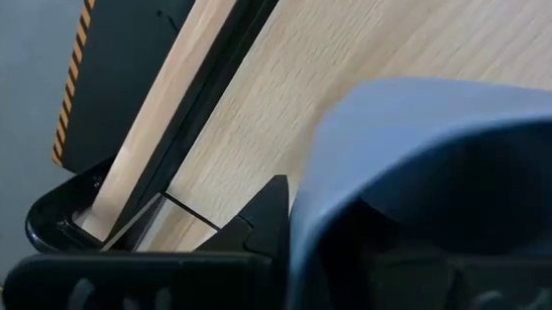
The axial distance from the jaws to the black frame rail at pixel <204, 102> is 6.5 cm.
In the gripper's camera frame, the direction toward the black frame rail at pixel <204, 102> is up.
To line up with the black frame rail at pixel <204, 102>, the gripper must shift left.
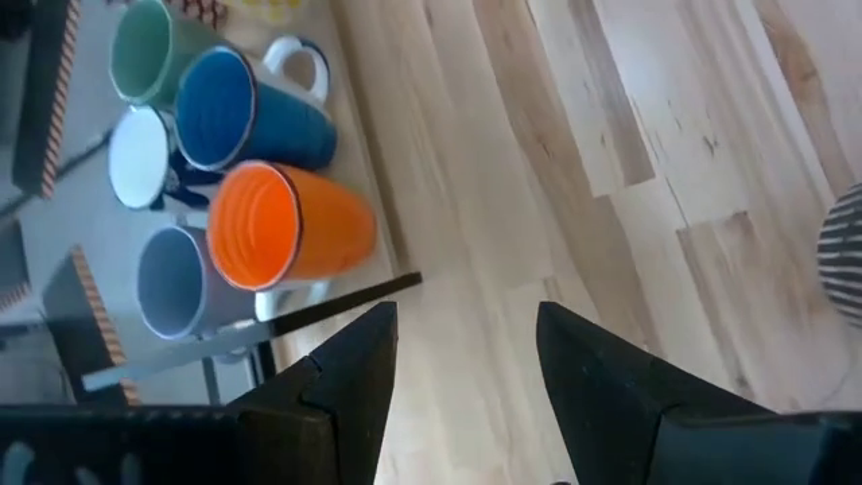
The axial distance from the jaws to the grey-blue mug at pixel <175, 280> is 22.9 cm.
To line up with the grey-blue mug at pixel <175, 280>, the gripper must shift left.
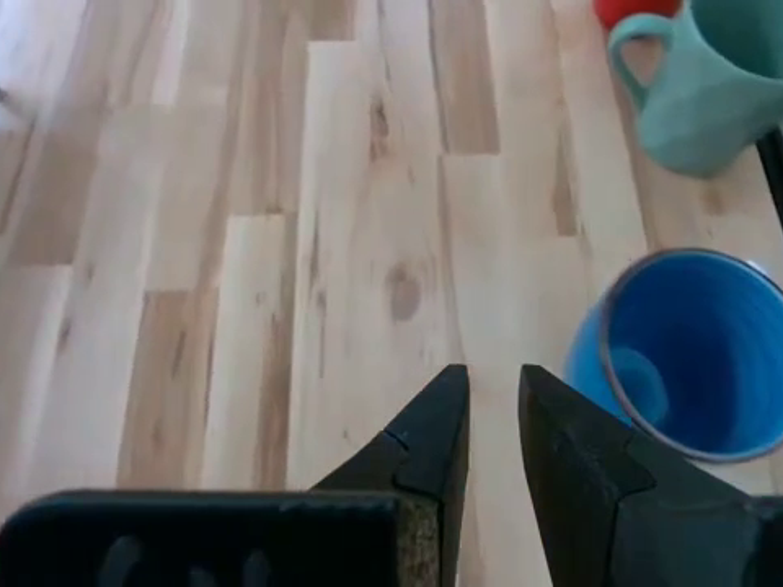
The axial distance from the jaws to the blue mug at pixel <712, 353> is 14.1 cm.
To line up with the blue mug at pixel <712, 353>, the gripper must shift right.
